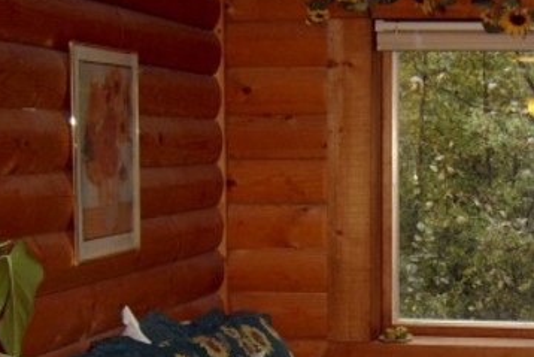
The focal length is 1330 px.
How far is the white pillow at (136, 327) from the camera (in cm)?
347.7
